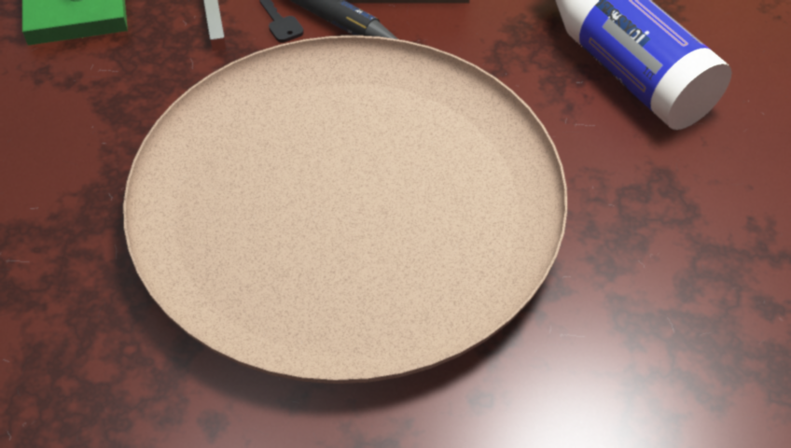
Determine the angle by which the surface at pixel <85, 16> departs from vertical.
89 degrees

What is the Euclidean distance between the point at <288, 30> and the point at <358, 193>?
15 cm

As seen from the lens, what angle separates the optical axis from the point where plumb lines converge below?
38 degrees

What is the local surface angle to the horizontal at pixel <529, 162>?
23 degrees

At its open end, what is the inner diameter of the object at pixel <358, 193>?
24 cm

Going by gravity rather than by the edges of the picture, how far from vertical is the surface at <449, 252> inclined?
90 degrees

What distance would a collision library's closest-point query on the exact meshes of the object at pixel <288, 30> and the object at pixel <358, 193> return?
3 cm

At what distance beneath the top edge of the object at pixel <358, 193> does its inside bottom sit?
2 cm

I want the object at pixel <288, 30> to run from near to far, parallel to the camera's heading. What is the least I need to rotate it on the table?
30 degrees

